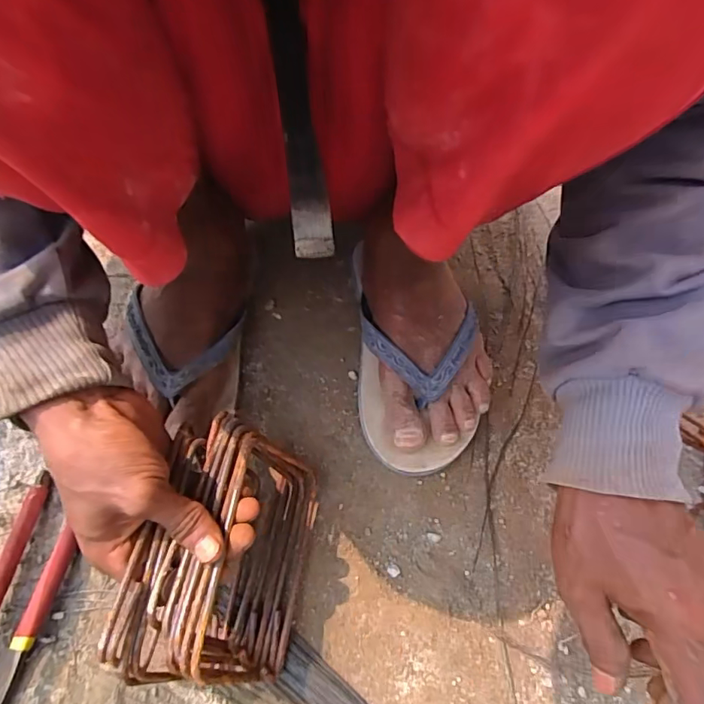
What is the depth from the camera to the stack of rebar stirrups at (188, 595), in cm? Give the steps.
Opposite edges: (232, 413), (136, 685)
Real span across the line of sight ≈ 19.1 cm
Apparent span = sqrt((232 - 136)^2 + (685 - 413)^2) = 288 px
Focal length ≈ 500 px
Depth = focal length * real span / apparent span = 500 * 19.1 / 288 = 33.2 cm
